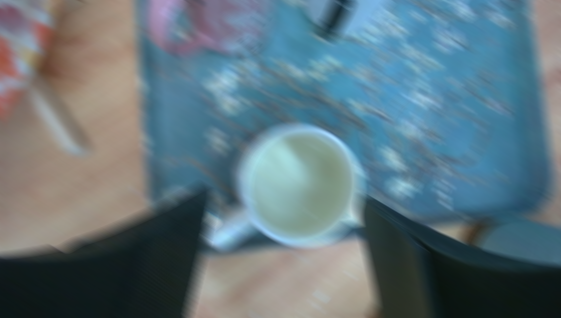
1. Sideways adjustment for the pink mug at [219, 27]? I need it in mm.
left: 57 mm
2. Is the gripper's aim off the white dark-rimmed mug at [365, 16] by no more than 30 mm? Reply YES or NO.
NO
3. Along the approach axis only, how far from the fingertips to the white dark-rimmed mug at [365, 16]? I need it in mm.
approx. 204 mm
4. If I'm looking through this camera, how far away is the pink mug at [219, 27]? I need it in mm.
approx. 236 mm
